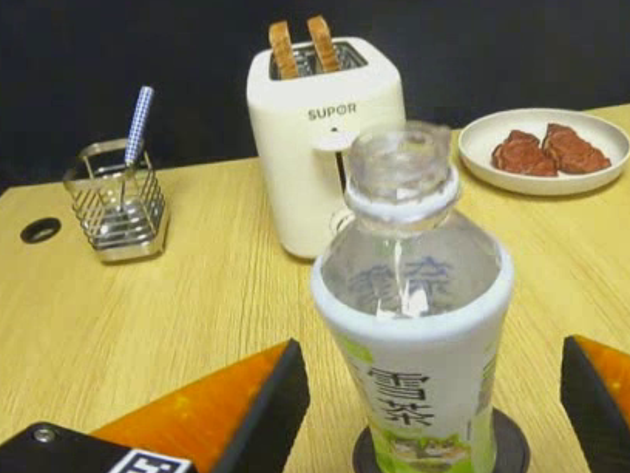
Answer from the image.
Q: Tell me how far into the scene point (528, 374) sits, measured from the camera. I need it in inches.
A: 11.7
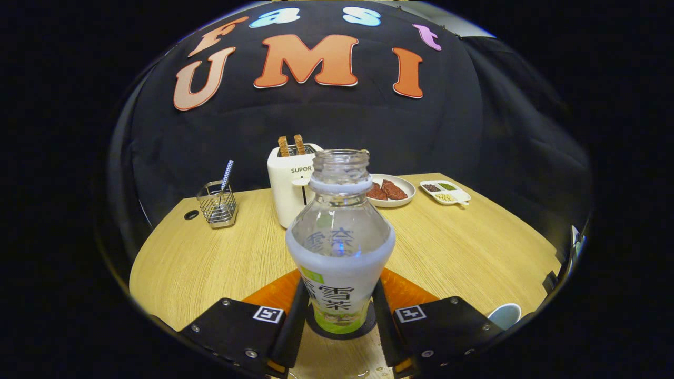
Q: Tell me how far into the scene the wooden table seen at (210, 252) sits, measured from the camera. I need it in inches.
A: 10.2
